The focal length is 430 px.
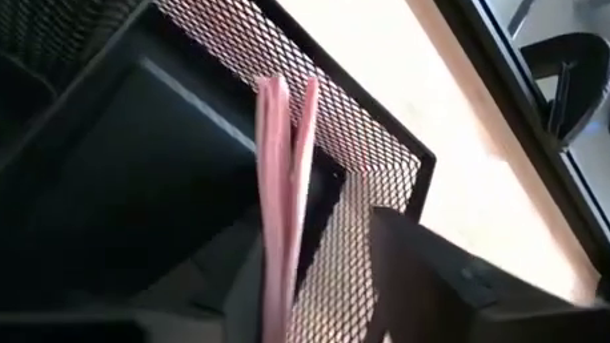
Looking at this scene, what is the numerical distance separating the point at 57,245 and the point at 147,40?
0.236 ft

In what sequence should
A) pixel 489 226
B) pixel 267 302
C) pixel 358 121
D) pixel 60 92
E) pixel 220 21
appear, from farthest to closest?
pixel 489 226 > pixel 358 121 > pixel 220 21 > pixel 60 92 > pixel 267 302

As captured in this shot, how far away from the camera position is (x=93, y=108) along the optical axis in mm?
132

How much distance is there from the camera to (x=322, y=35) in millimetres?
196

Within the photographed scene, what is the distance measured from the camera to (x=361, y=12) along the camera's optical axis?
0.710ft

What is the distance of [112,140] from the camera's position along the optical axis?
5.31 inches

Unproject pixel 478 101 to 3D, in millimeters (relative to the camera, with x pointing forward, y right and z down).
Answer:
(280, 111, -45)

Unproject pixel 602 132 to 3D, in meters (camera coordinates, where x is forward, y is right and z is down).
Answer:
(2.784, 1.868, -0.250)

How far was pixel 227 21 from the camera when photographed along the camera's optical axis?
150 mm

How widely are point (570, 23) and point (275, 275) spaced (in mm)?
3160

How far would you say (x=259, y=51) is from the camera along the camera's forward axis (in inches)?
6.22

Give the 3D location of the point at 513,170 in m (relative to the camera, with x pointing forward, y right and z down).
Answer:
(0.297, 0.140, -0.001)

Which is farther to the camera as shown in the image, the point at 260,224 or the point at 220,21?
the point at 220,21

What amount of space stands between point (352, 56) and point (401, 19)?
2.03 inches

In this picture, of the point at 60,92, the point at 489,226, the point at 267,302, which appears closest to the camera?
the point at 267,302

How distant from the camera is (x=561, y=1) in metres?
2.60

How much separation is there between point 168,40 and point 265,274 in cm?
9.8

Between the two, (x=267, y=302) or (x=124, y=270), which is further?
(x=124, y=270)

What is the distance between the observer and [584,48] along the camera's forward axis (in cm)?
30.4

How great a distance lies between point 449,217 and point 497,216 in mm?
52

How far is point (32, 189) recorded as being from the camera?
12.0cm

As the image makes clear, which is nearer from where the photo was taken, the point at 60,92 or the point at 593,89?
the point at 60,92
